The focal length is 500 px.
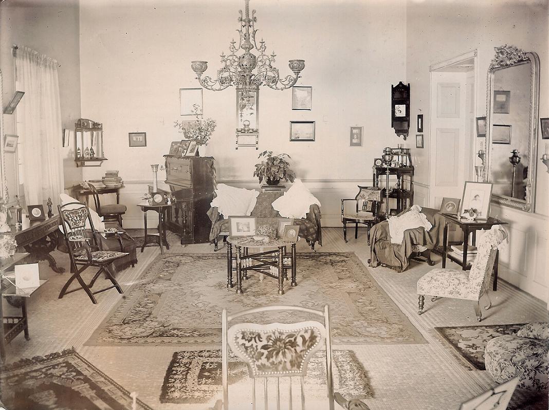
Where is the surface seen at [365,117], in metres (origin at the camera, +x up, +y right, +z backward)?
(1.63, 1.69, -9.29)

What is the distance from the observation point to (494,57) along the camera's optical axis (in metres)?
6.10

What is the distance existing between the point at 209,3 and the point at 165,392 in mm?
6420

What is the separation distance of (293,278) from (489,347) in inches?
106

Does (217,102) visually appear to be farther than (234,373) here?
Yes

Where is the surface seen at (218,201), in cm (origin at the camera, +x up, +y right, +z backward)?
(6, -88, -785)

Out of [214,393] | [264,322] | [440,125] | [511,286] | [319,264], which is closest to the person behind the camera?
[214,393]

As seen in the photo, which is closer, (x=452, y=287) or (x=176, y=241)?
(x=452, y=287)

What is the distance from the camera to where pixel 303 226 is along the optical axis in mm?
7621

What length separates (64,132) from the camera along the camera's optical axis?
7.22 metres

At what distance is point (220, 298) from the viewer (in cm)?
556

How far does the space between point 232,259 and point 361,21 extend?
5.03m

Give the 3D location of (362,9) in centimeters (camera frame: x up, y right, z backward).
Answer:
(337, 151, -862)

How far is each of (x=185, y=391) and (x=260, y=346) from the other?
1.27 m

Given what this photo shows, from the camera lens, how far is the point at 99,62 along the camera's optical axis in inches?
293

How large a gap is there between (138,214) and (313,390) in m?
5.70

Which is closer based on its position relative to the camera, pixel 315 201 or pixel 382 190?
pixel 315 201

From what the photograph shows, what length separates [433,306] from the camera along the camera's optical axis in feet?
17.4

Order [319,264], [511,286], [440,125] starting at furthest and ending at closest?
[440,125] > [319,264] > [511,286]

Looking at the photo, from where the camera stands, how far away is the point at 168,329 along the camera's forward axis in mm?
4754

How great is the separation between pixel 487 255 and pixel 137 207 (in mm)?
5771

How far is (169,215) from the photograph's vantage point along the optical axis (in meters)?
8.66

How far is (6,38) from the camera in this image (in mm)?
5121
